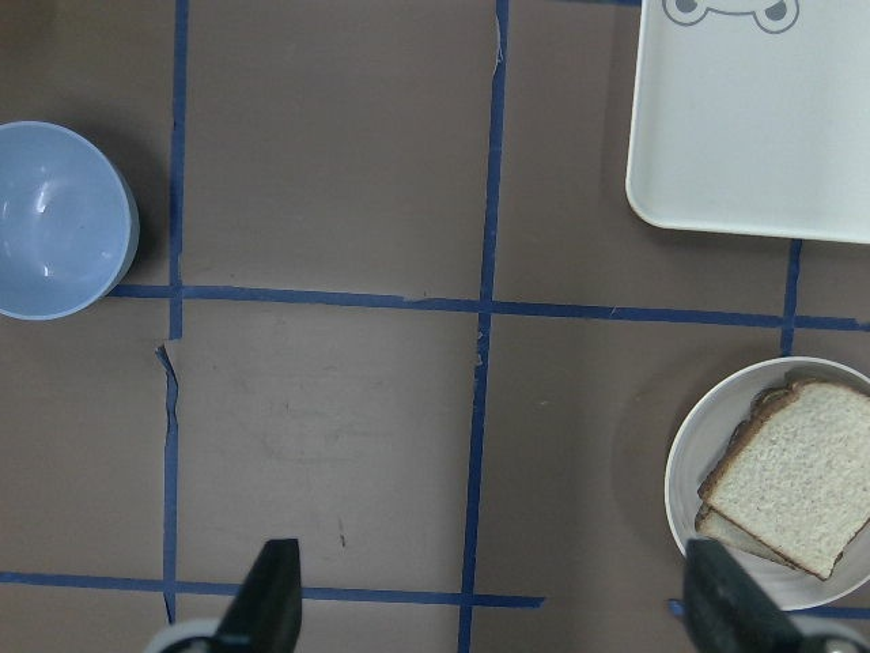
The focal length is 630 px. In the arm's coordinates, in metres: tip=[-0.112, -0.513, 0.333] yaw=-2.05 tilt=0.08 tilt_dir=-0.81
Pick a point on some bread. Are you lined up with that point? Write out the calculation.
Bread: at (790, 482)
Going straight down, the gripper lands at: (447, 386)
Error right in the image: about 0.255 m
Error up in the image: about -0.075 m
Image right, in the arm's axes = (cos(yaw), sin(yaw)) = (cos(-2.05), sin(-2.05)) = (-0.461, -0.887)
Image up, in the arm's axes = (-sin(yaw), cos(yaw)) = (0.887, -0.461)
Move = error right * image right + error up * image up = 0.255 * (-0.461, -0.887) + (-0.075) * (0.887, -0.461) = (-0.184, -0.192) m
Target = tip + move = (-0.112, -0.513) + (-0.184, -0.192) = (-0.296, -0.705) m
Distance to move = sqrt((-0.184)^2 + (-0.192)^2) = 0.266 m
Lined up (within 0.02 m)? 0.266 >= 0.02, so no
